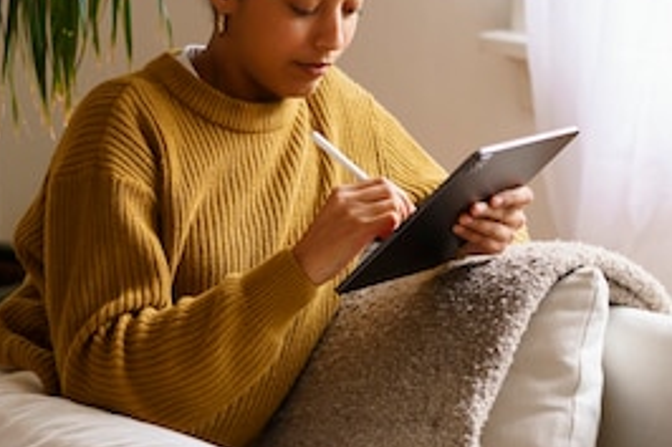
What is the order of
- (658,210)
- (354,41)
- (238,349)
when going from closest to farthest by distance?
(238,349), (658,210), (354,41)

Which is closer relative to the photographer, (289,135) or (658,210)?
(289,135)

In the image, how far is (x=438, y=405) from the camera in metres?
2.24

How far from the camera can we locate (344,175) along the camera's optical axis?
252 centimetres

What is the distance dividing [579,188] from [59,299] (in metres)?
1.10

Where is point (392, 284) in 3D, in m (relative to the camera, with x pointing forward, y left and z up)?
(2.41, -0.06, -0.07)

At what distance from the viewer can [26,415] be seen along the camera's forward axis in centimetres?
228

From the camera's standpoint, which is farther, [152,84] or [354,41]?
[354,41]

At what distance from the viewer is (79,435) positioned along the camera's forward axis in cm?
222

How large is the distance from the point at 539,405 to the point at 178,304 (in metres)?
0.39

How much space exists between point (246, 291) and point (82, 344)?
0.60 ft

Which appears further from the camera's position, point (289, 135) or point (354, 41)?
point (354, 41)

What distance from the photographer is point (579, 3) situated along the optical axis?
3164 mm

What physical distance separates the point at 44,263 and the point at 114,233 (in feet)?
0.44

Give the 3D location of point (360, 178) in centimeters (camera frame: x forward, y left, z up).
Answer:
(250, -3, 5)

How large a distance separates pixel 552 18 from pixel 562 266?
0.94 metres

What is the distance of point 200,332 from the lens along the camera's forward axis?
2228 millimetres

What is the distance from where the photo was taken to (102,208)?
7.43ft

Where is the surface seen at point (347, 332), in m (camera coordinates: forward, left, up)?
(2.39, -0.01, -0.12)

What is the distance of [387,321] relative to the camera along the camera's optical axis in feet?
7.70

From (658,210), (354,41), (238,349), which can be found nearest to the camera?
(238,349)

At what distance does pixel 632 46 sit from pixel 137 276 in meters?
1.08

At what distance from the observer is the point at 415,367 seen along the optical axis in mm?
2276
